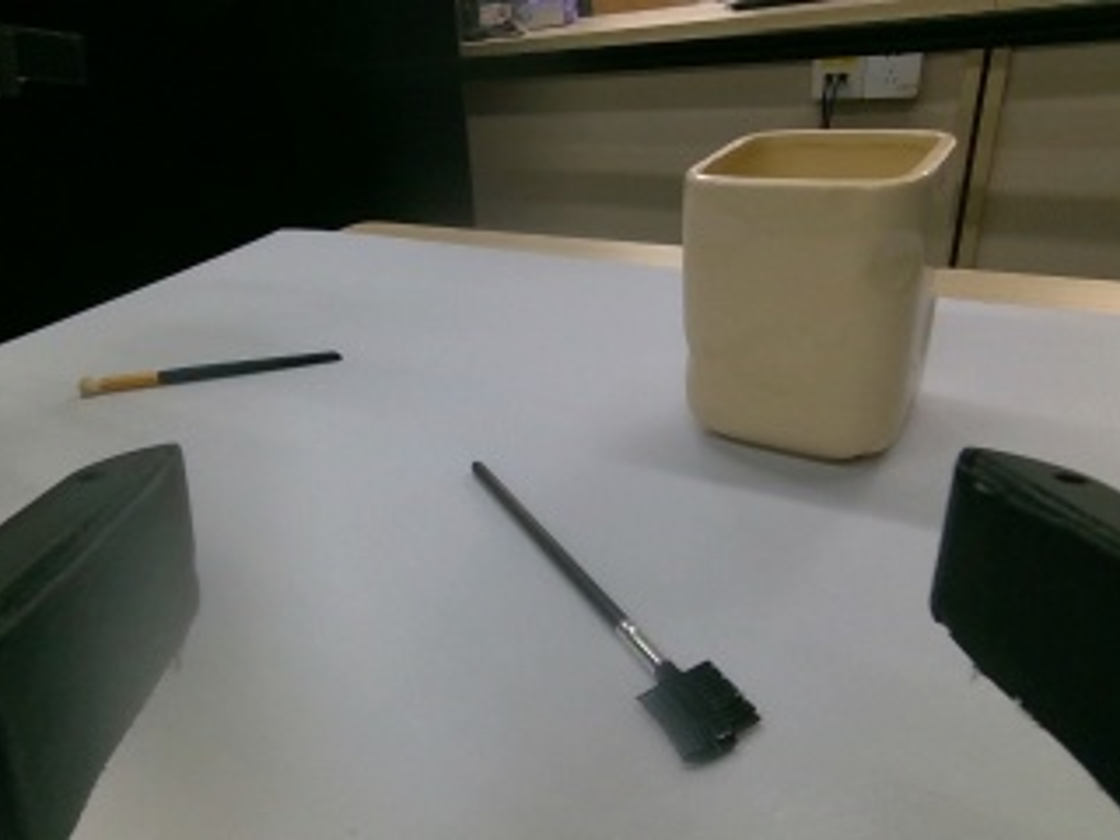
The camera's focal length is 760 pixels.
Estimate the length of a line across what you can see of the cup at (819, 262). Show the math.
Physical size ≈ 13.4 cm
Endpoints: (819, 131), (819, 456)
Size in the image = 456 − 131 = 325 px
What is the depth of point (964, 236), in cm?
133.4
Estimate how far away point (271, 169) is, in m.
1.135
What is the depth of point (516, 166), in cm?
177.3
